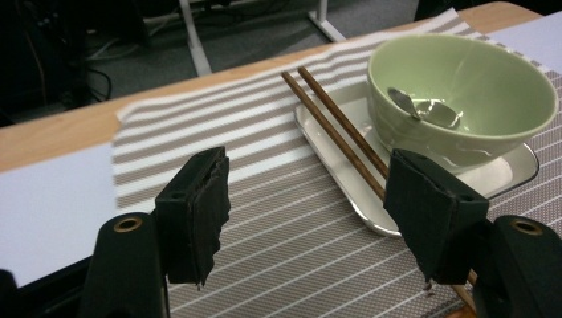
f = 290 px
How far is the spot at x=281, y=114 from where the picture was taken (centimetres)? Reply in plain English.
The photo places the spot at x=281, y=114 at a depth of 28.0 centimeters.
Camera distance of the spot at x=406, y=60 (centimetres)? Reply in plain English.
Seen from the camera, the spot at x=406, y=60 lies at a depth of 24.0 centimeters.
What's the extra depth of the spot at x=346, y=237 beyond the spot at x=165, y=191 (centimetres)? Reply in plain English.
The offset in depth of the spot at x=346, y=237 relative to the spot at x=165, y=191 is 12.1 centimeters.
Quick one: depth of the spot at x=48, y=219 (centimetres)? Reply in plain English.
Relative to the camera, the spot at x=48, y=219 sits at a depth of 21.4 centimeters.
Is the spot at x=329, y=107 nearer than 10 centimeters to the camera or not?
no
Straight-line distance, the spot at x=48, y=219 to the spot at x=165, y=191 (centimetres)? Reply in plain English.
Taking depth into account, the spot at x=48, y=219 and the spot at x=165, y=191 are 20.3 centimeters apart.
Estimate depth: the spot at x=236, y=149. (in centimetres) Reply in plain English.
The spot at x=236, y=149 lies at roughly 25.3 centimeters from the camera.
